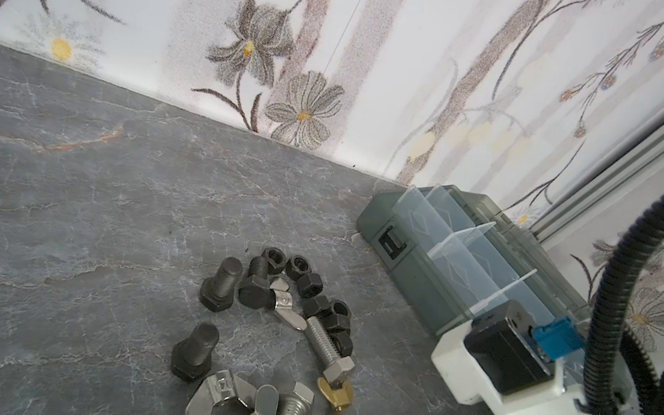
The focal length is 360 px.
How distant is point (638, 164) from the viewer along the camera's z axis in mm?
727

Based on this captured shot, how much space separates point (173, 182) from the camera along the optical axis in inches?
12.34

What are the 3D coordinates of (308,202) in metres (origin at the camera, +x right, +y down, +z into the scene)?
(-0.029, -0.004, 0.410)

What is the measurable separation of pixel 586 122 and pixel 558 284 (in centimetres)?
26.1

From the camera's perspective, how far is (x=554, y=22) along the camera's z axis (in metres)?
0.536

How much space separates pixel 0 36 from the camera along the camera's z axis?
0.333 metres

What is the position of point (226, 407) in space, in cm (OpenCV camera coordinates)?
(-6.8, 12.0, 21.0)

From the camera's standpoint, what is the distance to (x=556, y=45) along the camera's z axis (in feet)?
1.837

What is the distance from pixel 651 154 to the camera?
0.715 meters

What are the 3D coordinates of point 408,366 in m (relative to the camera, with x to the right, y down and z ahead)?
(0.068, 0.137, 0.326)

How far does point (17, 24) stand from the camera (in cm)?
33.4

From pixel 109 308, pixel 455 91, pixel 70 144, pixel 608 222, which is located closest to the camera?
pixel 109 308

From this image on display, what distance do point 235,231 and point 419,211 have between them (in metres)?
0.227

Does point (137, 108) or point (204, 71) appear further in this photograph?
point (204, 71)

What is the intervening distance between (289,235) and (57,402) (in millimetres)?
230

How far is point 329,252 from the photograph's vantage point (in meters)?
0.373

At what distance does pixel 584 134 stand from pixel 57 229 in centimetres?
79.3

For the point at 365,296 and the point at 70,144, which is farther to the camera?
the point at 365,296

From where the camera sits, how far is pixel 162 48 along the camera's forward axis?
393 mm

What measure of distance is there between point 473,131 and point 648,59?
0.263 metres

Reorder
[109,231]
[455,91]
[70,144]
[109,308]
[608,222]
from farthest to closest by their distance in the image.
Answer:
1. [608,222]
2. [455,91]
3. [70,144]
4. [109,231]
5. [109,308]

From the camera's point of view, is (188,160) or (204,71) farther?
(204,71)

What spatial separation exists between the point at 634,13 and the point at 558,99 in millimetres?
118
